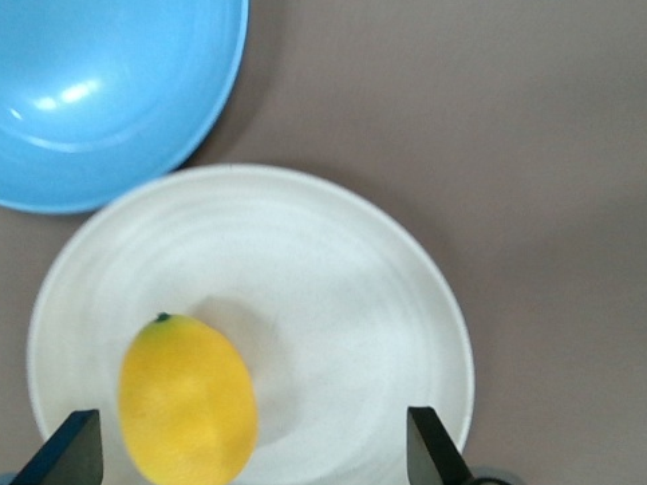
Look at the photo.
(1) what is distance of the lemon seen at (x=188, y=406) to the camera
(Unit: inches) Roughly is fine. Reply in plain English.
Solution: In this image, the depth of the lemon seen at (x=188, y=406) is roughly 9 in.
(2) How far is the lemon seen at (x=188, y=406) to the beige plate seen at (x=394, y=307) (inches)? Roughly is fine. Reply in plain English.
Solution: Measured in 3D, the distance from the lemon seen at (x=188, y=406) to the beige plate seen at (x=394, y=307) is 4 in.
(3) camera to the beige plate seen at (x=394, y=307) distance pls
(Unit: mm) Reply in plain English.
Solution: Along the camera's viewing axis, the beige plate seen at (x=394, y=307) is 250 mm out.
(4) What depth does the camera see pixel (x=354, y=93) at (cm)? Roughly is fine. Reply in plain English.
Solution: Measured from the camera, pixel (x=354, y=93) is 25 cm away.
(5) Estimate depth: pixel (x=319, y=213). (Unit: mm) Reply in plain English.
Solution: The range from the camera to pixel (x=319, y=213) is 238 mm.
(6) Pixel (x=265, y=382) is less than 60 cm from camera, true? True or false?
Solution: true
